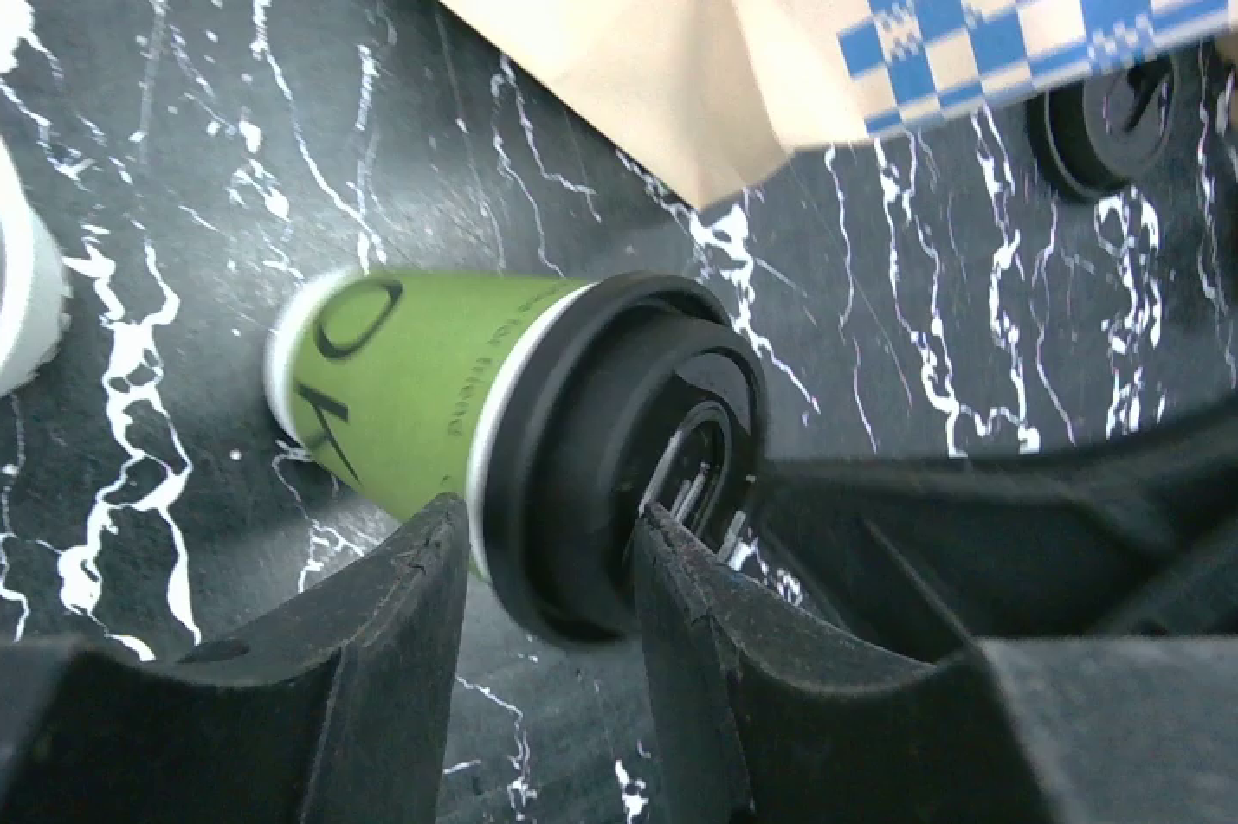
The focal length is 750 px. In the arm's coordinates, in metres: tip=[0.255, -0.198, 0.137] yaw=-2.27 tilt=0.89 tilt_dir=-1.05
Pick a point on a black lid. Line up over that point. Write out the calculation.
Black lid: at (631, 428)
Where the gripper would land: (547, 511)
Offset right in the picture ~ 0.013 m
Offset up in the picture ~ 0.017 m
Picture right, in the arm's axes = (cos(yaw), sin(yaw)) = (cos(-2.27), sin(-2.27)) = (-0.644, -0.765)
Picture up, in the arm's axes = (-sin(yaw), cos(yaw)) = (0.765, -0.644)
Move = offset right * picture right + offset up * picture up = 0.013 * (-0.644, -0.765) + 0.017 * (0.765, -0.644) = (0.005, -0.021) m
Goal = tip + move = (0.255, -0.198) + (0.005, -0.021) = (0.260, -0.219) m
Length of the move = sqrt(0.005**2 + (-0.021)**2) = 0.022 m
Already lined up (within 0.02 m)? 0.022 >= 0.02, so no
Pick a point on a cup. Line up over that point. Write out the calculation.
Cup: at (544, 397)
Where the gripper would land: (547, 511)
Offset right in the picture ~ -0.001 m
Offset up in the picture ~ 0.023 m
Picture right, in the arm's axes = (cos(yaw), sin(yaw)) = (cos(-2.27), sin(-2.27)) = (-0.644, -0.765)
Picture up, in the arm's axes = (-sin(yaw), cos(yaw)) = (0.765, -0.644)
Move = offset right * picture right + offset up * picture up = -0.001 * (-0.644, -0.765) + 0.023 * (0.765, -0.644) = (0.018, -0.014) m
Goal = tip + move = (0.255, -0.198) + (0.018, -0.014) = (0.273, -0.212) m
Length of the move = sqrt(0.018**2 + (-0.014)**2) = 0.023 m
Already lined up (within 0.02 m)? 0.023 >= 0.02, so no
